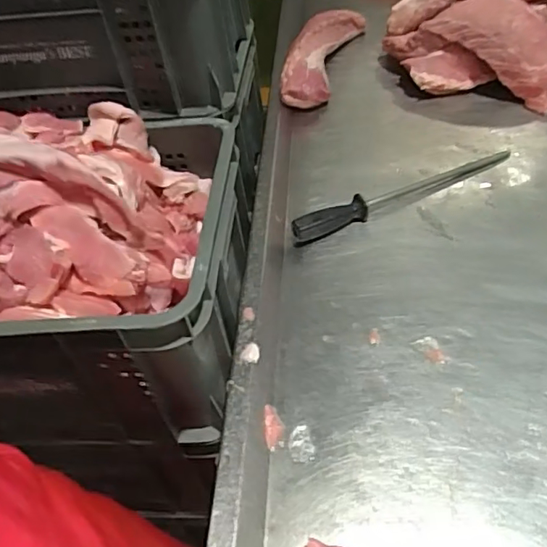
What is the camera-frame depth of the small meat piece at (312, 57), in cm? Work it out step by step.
Edge pixels: (343, 9), (291, 108)
Actual size across the view: about 24.8 cm
Apparent size = sqrt((343 - 291)^2 + (108 - 9)^2) = 112 px
Focal length: about 540 px
Distance = focal length * actual size / apparent size = 540 * 24.8 / 112 = 119.6 cm
